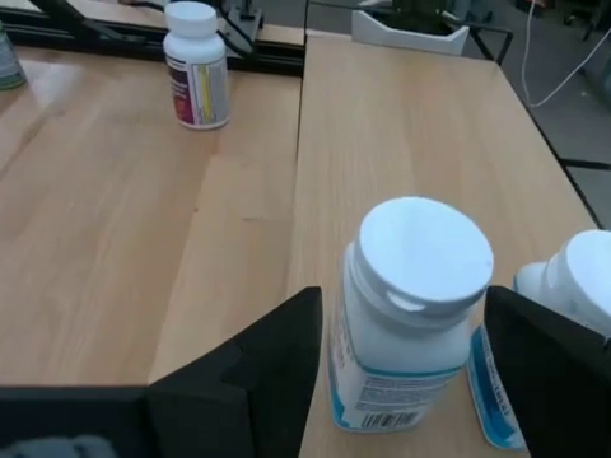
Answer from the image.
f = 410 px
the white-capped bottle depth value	10 cm
